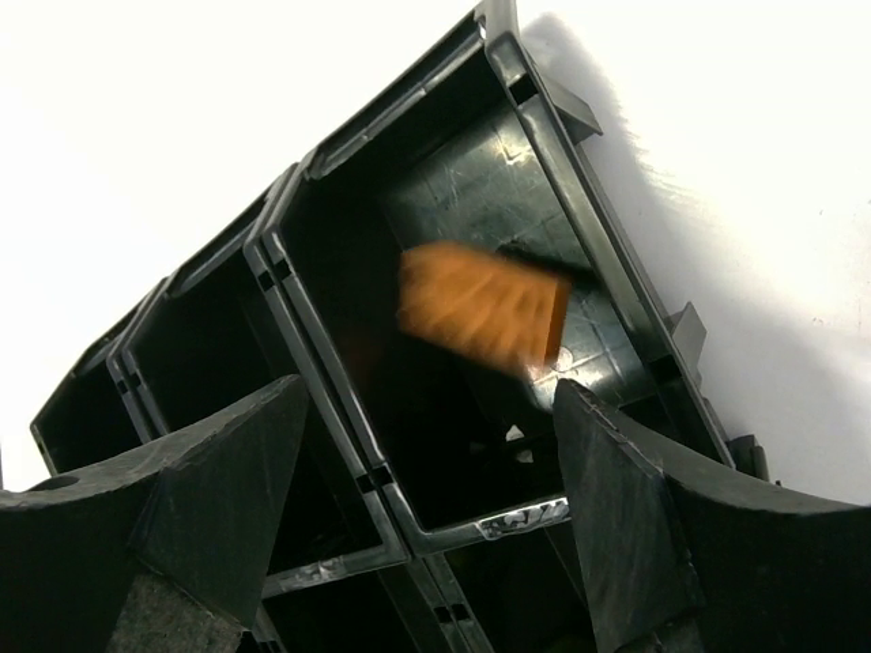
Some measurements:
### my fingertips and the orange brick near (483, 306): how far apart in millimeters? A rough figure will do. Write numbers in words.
seventy-seven millimetres

